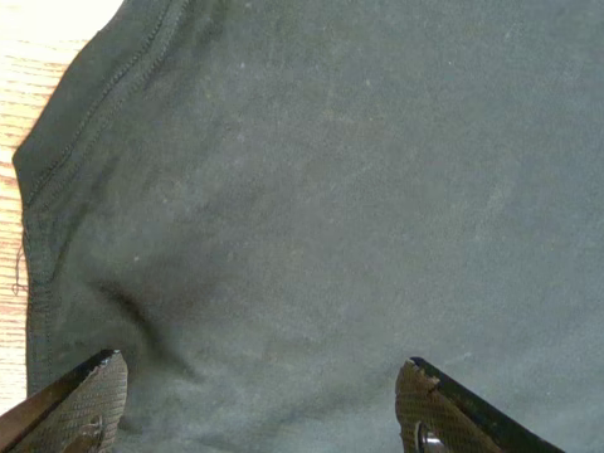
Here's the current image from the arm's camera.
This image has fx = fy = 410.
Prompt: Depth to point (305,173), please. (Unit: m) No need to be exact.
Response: Looks like 0.22 metres.

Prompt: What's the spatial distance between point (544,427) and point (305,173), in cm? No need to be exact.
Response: That's roughly 27 centimetres.

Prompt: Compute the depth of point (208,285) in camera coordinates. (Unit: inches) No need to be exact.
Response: Its depth is about 8 inches.

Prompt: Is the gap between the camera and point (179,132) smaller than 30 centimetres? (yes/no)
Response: Yes

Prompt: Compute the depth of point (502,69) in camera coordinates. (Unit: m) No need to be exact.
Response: Its depth is about 0.25 metres.

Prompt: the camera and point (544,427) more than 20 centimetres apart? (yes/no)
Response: Yes

